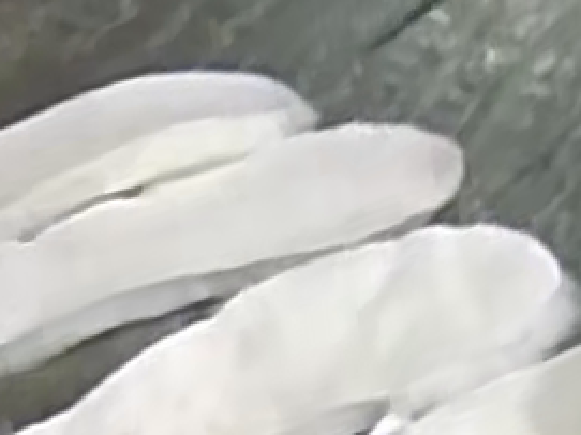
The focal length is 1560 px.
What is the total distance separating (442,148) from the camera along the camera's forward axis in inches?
29.09

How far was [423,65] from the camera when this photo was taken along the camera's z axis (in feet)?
2.711

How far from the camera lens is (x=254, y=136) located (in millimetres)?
744

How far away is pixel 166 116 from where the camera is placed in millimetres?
748

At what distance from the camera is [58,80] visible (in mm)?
805

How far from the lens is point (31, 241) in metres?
0.694

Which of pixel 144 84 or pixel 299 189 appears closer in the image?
pixel 299 189

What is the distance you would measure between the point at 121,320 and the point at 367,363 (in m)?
0.114

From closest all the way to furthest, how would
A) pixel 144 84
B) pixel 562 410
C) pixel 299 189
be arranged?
pixel 562 410
pixel 299 189
pixel 144 84

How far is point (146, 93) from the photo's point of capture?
2.557 feet

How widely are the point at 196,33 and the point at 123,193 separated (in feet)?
0.605

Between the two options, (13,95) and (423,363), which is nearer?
(423,363)

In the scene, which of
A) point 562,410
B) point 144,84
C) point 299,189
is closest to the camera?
point 562,410

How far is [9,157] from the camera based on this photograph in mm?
743

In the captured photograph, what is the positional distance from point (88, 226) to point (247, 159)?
0.282 ft

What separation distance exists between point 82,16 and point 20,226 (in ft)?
0.707

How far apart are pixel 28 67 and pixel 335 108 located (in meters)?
0.164

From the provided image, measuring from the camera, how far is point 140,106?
76.7 centimetres

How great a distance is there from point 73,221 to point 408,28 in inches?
9.70

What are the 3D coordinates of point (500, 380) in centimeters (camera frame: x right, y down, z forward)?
(8.0, 6.3, 60.5)

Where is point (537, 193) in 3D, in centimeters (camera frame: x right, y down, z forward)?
(11.4, -1.1, 74.1)

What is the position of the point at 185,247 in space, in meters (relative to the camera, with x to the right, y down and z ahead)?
(-0.047, 0.013, 0.692)

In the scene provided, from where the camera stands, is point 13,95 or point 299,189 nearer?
point 299,189
